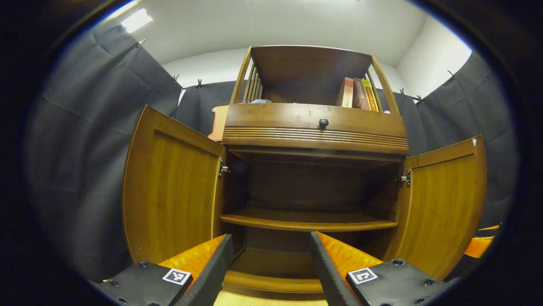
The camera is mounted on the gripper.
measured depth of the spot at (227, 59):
67.6 inches
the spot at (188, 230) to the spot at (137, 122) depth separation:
4.2 inches
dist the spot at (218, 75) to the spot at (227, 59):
13.1 inches
